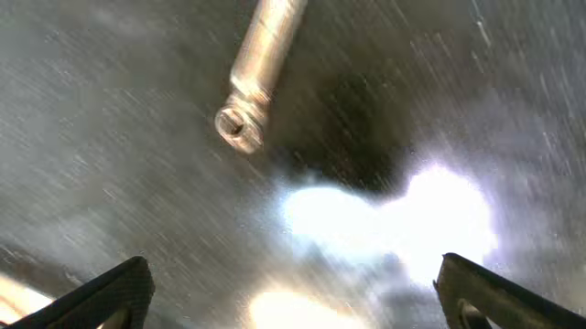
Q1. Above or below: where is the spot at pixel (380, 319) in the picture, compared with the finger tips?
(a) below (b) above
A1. a

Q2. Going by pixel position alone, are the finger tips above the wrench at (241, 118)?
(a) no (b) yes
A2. a

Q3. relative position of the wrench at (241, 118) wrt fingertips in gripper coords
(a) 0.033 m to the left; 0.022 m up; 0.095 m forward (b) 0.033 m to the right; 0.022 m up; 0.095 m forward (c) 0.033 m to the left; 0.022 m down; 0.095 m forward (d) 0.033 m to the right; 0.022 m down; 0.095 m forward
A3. a

